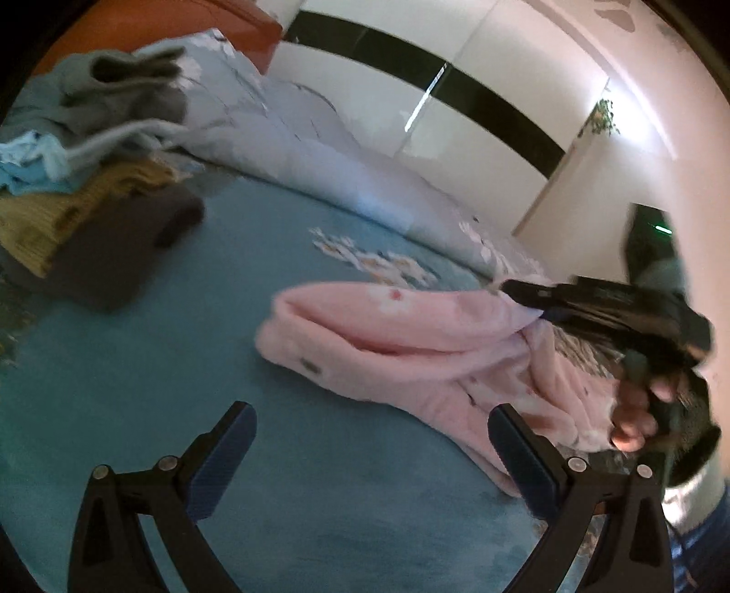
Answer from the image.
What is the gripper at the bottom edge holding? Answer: The gripper at the bottom edge is open and holding nothing.
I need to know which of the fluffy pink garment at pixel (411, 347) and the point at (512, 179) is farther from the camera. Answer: I'd go with the point at (512, 179).
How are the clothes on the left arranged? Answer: Folded and stacked
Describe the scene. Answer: A pink, fluffy piece of fabric lies on a blue surface with a floral pattern, with a stack of clothes on the left and a pale, bunched-up cover behind it. On the right, a person's hand holds a black handheld gripper near the pink fabric. White glossy panels with a dark band stand in the background.
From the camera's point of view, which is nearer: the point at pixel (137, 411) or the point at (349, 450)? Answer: The point at pixel (137, 411), I think.
